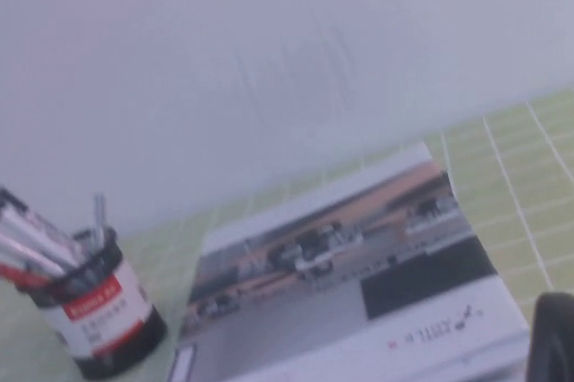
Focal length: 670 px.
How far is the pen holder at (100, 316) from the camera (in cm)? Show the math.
Real size ≈ 10.0 cm
Edge pixels: (75, 269), (138, 362)
Size in pixels = √((138 - 75)² + (362 - 269)²) = 112 px
Depth = focal length · real size / size in pixels = 670 · 10.0 / 112 = 59.8 cm
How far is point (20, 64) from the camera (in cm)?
77.8
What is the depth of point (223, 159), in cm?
81.7
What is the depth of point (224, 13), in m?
0.733
